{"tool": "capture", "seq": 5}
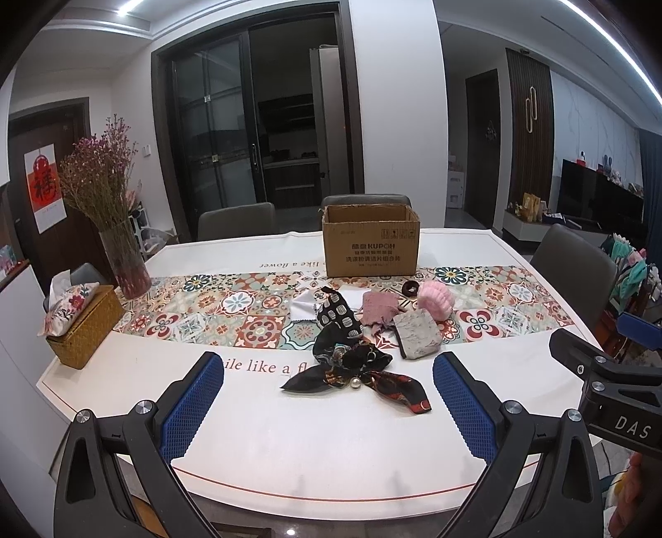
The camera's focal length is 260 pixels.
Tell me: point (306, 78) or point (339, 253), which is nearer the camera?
point (339, 253)

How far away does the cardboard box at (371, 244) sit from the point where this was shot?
1.9 feet

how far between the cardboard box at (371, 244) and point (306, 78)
11.6 feet

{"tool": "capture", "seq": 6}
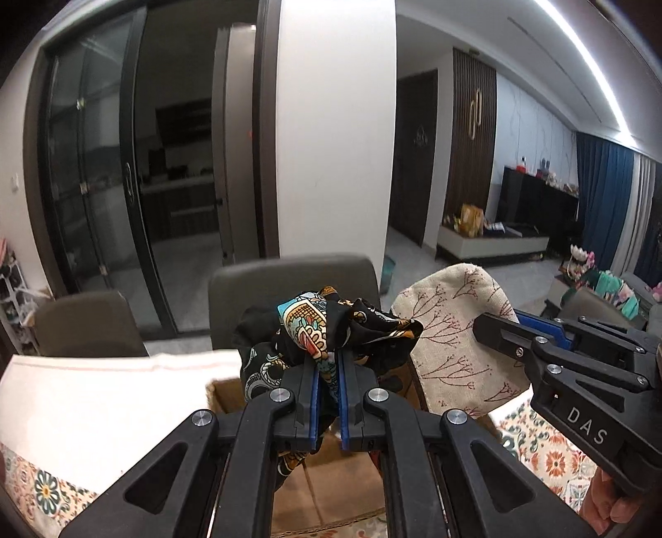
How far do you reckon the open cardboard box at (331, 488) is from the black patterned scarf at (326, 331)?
0.9 feet

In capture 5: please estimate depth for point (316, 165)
10.9 feet

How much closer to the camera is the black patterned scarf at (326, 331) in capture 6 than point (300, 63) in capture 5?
8.3 feet

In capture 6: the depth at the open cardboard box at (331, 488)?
0.8 feet

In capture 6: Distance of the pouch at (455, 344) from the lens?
0.5 feet

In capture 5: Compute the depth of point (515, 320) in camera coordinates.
1.5 feet

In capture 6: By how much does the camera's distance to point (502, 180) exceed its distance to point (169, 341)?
2.8 feet

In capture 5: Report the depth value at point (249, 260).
2.6 feet

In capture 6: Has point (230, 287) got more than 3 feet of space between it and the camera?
no

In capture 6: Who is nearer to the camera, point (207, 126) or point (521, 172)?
point (521, 172)

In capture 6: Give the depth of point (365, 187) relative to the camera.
4.0 feet

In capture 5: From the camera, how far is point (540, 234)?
6.4 feet

